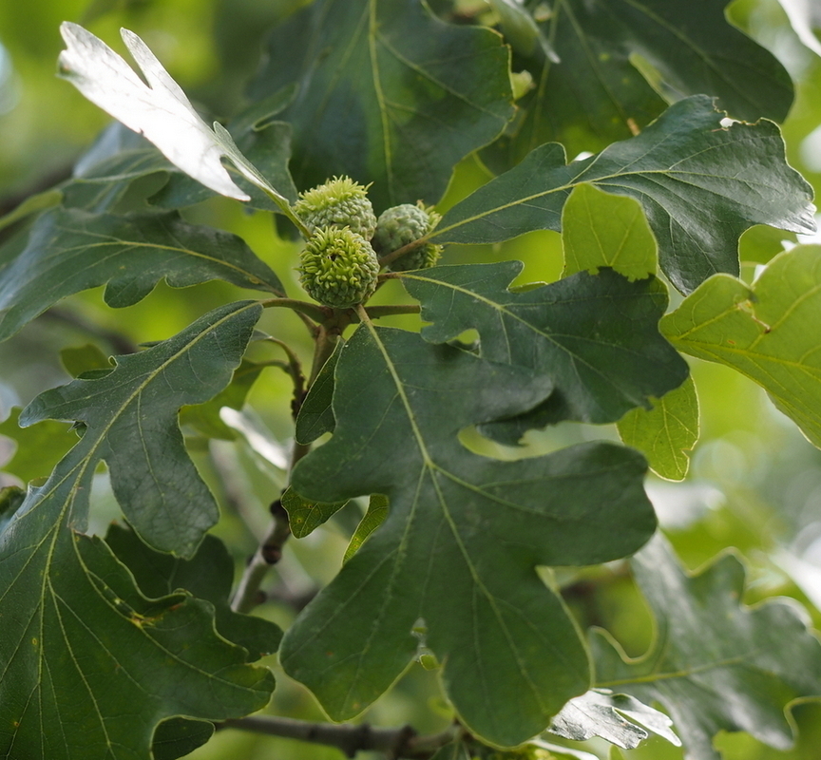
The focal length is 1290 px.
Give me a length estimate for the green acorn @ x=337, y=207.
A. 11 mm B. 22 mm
B
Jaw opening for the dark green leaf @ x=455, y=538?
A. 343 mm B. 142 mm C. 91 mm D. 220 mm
C
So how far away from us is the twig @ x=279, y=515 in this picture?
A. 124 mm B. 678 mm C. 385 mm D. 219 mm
C
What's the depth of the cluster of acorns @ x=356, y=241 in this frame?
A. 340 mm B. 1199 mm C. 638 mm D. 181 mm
A
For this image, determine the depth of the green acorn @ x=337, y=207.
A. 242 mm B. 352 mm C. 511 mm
B
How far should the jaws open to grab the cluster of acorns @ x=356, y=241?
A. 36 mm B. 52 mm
A
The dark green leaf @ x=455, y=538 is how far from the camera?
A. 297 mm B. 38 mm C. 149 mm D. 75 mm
A
